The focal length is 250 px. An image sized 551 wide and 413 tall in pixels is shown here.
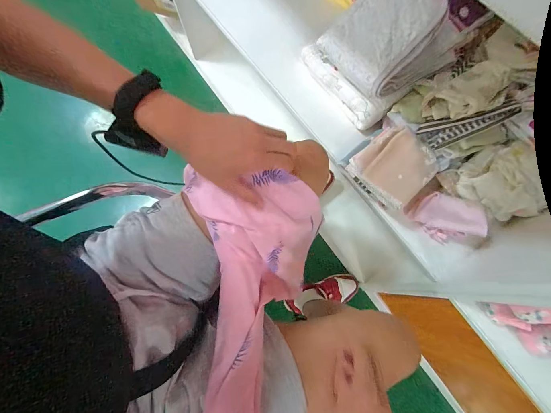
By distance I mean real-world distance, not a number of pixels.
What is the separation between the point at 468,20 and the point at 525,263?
528 mm

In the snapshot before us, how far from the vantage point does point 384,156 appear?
1.524 ft

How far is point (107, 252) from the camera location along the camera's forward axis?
15.10 inches

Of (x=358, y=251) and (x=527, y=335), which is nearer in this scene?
(x=527, y=335)

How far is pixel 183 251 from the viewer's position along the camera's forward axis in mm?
378

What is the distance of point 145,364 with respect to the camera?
32.8cm

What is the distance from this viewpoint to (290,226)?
38.4cm

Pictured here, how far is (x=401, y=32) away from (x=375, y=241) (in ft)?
1.875

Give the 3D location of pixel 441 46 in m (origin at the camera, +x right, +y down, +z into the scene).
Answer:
(0.305, -0.293, 0.460)

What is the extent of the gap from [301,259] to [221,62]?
3.617 ft

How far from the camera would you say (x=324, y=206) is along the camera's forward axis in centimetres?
93.4

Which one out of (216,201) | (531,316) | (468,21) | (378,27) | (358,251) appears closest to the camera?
(216,201)

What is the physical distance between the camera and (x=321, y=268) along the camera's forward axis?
3.130ft

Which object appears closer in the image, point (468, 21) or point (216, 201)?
point (216, 201)

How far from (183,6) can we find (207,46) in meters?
0.171

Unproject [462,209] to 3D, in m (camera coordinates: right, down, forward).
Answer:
(0.347, 0.006, 0.463)

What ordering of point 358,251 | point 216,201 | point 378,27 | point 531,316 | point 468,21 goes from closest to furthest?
point 216,201 → point 531,316 → point 378,27 → point 468,21 → point 358,251

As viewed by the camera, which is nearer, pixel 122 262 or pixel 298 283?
pixel 122 262

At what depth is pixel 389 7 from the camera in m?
0.458

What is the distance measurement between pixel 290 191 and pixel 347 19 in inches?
15.75

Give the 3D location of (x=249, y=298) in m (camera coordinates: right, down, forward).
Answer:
(-0.038, 0.132, 0.359)

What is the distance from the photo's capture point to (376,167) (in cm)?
46.6

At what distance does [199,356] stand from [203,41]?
122.3 centimetres
